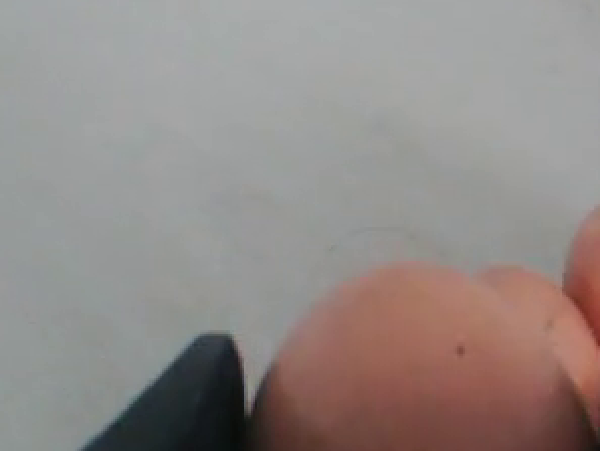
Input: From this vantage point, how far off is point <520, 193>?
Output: 33.6 cm
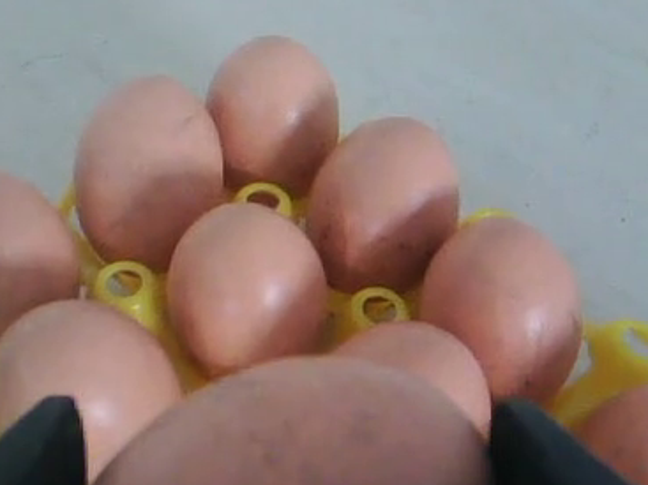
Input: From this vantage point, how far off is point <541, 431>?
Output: 10.7 cm
